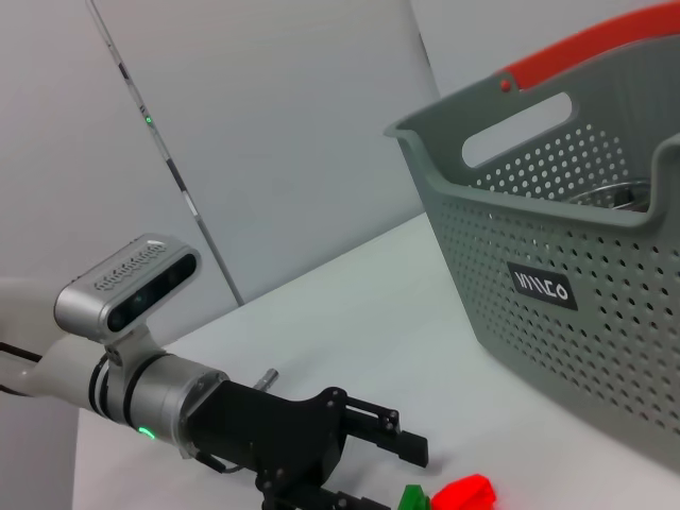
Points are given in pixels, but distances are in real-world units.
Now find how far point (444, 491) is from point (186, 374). The direct distance between point (186, 374) and point (444, 491) works out to 7.4 in.
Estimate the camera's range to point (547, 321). The camera's distance to point (547, 321) comes out to 15.0 in.
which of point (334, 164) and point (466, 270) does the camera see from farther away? Of the two, point (334, 164) and point (466, 270), the farther is point (334, 164).
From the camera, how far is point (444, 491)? From where the picture was taken, point (444, 491) is about 15.0 in away.
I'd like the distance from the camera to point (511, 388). Seen from the camera, point (511, 388) lies at a depth of 18.5 in.
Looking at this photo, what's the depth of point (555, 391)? Point (555, 391) appears at a camera distance of 16.5 in.
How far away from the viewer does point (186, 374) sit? Point (186, 374) is at a depth of 17.4 in.
